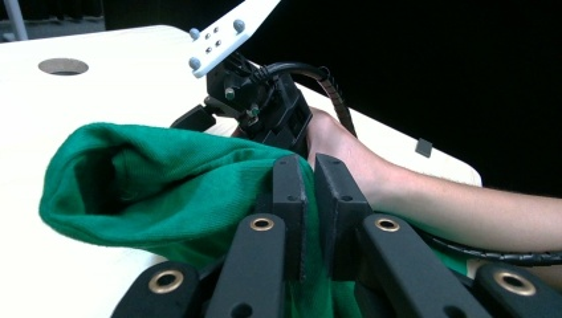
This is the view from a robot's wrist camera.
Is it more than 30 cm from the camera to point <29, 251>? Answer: nope
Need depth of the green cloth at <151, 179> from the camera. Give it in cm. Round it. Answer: 10 cm
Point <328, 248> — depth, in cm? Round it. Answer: 8 cm
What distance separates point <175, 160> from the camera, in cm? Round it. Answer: 10 cm
